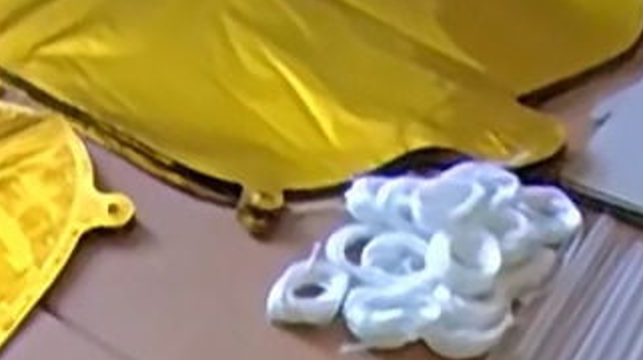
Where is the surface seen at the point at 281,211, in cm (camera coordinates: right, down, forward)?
(-1.5, 1.2, 48.8)

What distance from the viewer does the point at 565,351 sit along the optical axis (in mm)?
438

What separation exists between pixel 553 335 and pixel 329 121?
14.7 centimetres

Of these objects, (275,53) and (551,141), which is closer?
(551,141)

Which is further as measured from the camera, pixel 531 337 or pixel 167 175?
pixel 167 175

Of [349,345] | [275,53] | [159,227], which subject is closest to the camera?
[349,345]

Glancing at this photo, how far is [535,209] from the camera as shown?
483 millimetres

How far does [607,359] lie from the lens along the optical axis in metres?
0.438

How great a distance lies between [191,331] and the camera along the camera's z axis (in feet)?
1.448

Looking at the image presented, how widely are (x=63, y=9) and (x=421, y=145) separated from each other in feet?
0.654

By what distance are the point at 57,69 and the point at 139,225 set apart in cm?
11.8

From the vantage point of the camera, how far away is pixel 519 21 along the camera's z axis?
2.158 feet

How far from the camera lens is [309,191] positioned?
500mm

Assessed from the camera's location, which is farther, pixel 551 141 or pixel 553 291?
pixel 551 141

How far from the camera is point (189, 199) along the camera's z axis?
495 mm

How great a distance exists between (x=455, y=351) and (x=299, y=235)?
80 millimetres

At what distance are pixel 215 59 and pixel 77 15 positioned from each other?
7.9 centimetres

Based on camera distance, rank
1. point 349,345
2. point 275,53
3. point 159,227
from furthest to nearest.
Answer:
point 275,53 > point 159,227 > point 349,345

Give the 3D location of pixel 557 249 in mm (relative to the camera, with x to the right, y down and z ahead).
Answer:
(86, 25, 473)

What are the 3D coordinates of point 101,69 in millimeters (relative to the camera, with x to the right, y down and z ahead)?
(-100, -51, 569)

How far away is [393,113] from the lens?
54.0 cm

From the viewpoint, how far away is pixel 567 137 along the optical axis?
0.522 metres

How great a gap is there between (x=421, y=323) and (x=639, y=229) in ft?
0.350
